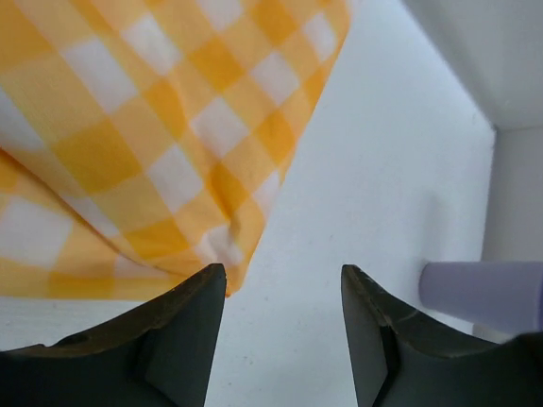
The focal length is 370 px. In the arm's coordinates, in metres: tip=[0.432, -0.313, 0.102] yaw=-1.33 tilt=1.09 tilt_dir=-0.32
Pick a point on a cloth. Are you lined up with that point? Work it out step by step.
Cloth: pixel (154, 117)
Going straight down, the gripper lands at: (201, 259)
Error right in the picture ≈ -0.025 m
Error up in the picture ≈ 0.069 m
Picture right, in the arm's axes = (cos(yaw), sin(yaw)) = (cos(-1.33), sin(-1.33)) = (0.238, -0.971)
Picture up, in the arm's axes = (-sin(yaw), cos(yaw)) = (0.971, 0.238)
Move = error right × picture right + error up × picture up = -0.025 × (0.238, -0.971) + 0.069 × (0.971, 0.238) = (0.061, 0.041) m
New position = tip + move = (0.432, -0.313) + (0.061, 0.041) = (0.493, -0.272) m
Distance to move = √(0.061² + 0.041²) = 0.073 m
Lined up (within 0.02 m)? 0.073 ≥ 0.02, so no
